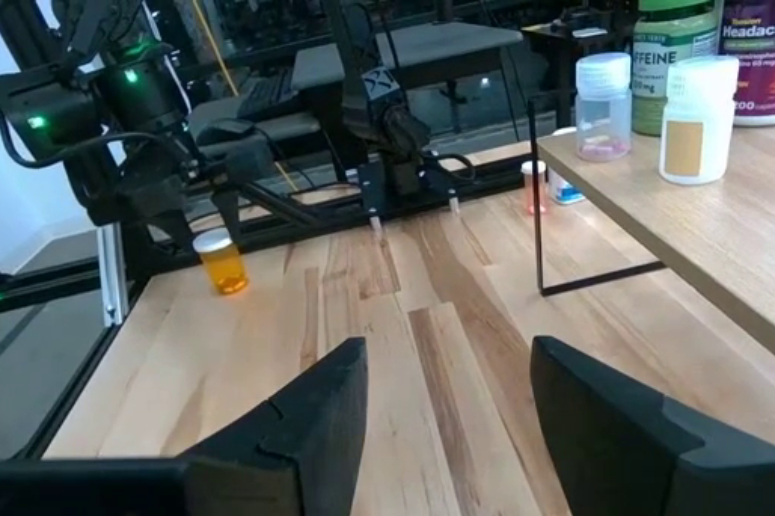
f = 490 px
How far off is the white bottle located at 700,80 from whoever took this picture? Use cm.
24 centimeters
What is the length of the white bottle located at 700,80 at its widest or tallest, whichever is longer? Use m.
0.07 meters
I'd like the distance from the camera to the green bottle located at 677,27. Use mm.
292 millimeters
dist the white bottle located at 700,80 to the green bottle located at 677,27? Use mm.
70 millimeters
